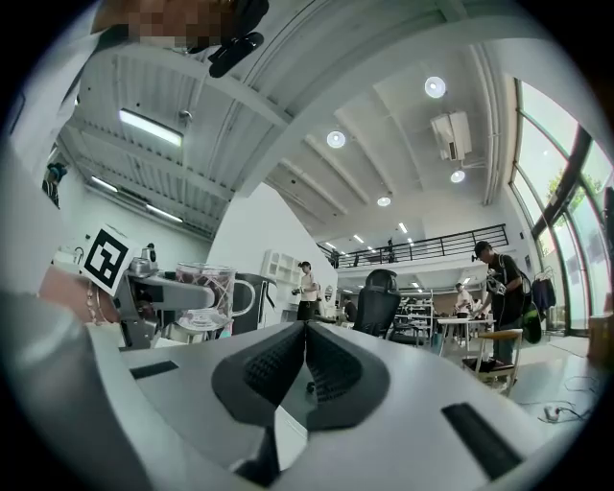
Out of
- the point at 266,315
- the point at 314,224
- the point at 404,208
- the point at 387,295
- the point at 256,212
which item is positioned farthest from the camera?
the point at 314,224

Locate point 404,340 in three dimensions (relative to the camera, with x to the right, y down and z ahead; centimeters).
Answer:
(136.1, 128.6, 160.8)

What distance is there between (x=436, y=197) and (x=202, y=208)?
8474 mm

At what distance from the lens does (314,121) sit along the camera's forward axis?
3.508 feet

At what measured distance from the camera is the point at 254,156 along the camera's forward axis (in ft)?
5.734

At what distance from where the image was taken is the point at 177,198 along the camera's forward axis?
2.942 m

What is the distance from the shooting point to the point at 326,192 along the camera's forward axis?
6.831m

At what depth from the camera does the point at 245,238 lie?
2.693m

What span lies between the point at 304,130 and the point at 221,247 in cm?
196.3

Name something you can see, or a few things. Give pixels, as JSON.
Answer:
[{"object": "mug", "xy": [224, 299]}]

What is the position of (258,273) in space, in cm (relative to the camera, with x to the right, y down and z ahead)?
(-110.0, 54.0, 311.7)

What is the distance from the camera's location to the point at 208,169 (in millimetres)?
2028

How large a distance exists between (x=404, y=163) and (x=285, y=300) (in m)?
6.314

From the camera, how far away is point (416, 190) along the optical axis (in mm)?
5344

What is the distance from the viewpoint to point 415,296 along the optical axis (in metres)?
4.729

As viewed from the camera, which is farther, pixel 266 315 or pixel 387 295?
pixel 266 315

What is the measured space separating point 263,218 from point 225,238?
1.345m

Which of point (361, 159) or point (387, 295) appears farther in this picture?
point (361, 159)
